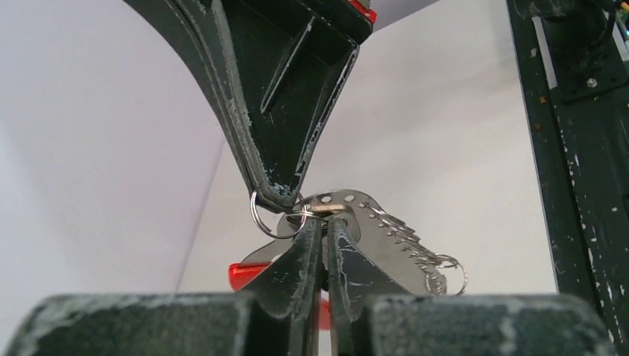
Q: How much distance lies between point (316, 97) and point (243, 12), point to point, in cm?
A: around 4.6cm
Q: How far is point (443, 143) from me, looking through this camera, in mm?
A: around 568mm
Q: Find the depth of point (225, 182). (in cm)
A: around 91.4cm
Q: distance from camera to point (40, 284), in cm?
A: around 64.3cm
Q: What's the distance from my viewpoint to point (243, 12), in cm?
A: around 15.8cm
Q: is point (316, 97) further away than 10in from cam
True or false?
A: false
